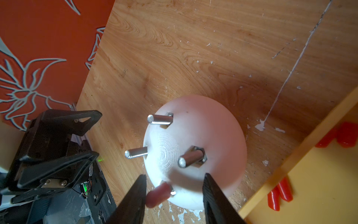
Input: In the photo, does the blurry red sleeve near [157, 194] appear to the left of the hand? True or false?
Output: true
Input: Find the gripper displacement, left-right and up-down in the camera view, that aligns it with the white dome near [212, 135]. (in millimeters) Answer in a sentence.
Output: In its own frame, the gripper should go toward the white dome near [212, 135] by 31 millimeters to the right and 22 millimeters up.
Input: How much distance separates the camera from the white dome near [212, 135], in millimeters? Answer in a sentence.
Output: The camera is separated from the white dome near [212, 135] by 105 millimeters.
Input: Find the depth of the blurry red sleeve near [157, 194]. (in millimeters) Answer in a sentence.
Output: In this image, the depth of the blurry red sleeve near [157, 194] is roughly 94 millimeters.
